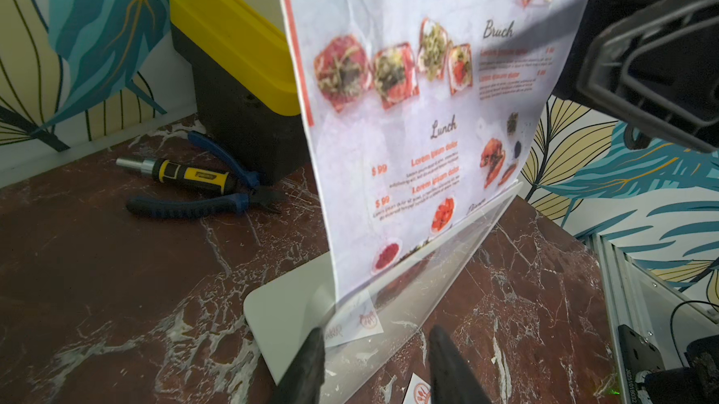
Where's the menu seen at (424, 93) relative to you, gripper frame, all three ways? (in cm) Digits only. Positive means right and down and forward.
(1.7, -7.0, 4.0)
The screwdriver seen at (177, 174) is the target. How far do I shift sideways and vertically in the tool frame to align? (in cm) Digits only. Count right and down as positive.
(-22.2, 4.3)
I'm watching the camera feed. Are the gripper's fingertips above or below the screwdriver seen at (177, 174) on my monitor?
below
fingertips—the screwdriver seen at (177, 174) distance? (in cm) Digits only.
31.0
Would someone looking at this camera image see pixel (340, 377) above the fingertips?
no
